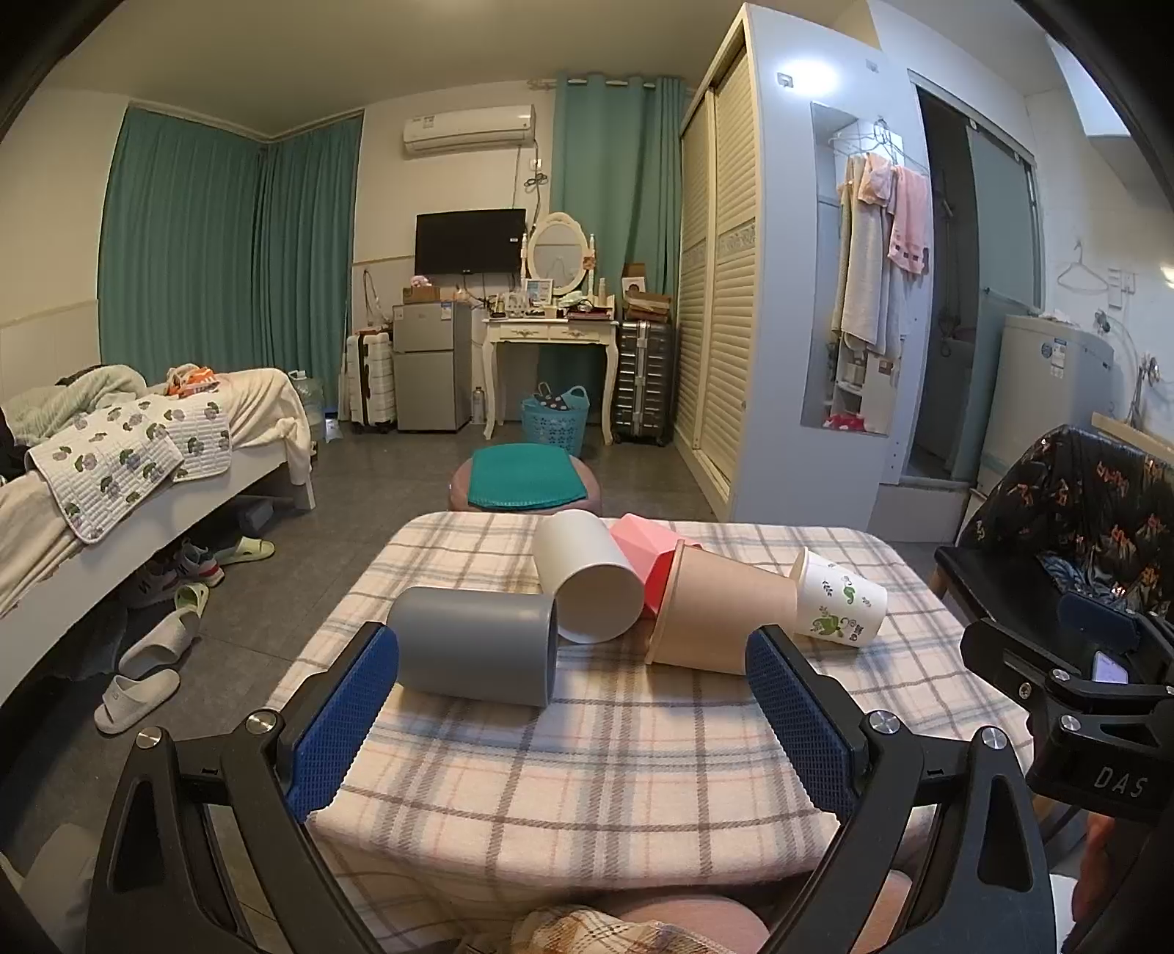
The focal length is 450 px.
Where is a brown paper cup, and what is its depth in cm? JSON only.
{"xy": [715, 597], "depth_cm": 26.6}
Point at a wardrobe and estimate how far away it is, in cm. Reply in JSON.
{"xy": [743, 435], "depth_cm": 141.1}
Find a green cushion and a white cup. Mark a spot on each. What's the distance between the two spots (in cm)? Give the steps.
Green cushion: at (511, 475), depth ≈ 76.6 cm
White cup: at (837, 604), depth ≈ 28.9 cm
Gap in the image plane ≈ 32.3 cm
Depth gap = 76.6 - 28.9 = 47.7 cm
Total distance = √(gap in the image plane² + depth gap²) = √(32.3² + 47.7²) = 57.6 cm
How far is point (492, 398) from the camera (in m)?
2.60
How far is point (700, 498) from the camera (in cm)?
191.2
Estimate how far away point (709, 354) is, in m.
1.95
